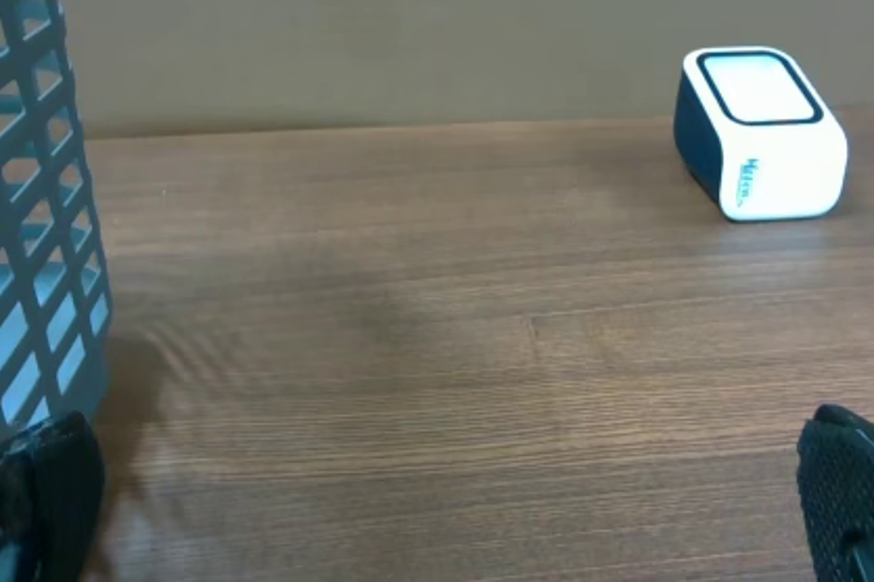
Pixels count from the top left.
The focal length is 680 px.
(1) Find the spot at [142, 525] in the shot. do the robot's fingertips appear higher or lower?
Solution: Higher.
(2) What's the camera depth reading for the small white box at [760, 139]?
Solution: Approximately 44.9 centimeters.
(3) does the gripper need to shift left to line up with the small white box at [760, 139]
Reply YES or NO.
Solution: NO.
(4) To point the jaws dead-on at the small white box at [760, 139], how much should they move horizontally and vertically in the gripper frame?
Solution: 20.2 centimeters right and 8.5 centimeters down.
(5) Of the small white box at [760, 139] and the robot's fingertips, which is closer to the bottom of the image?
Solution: The robot's fingertips.
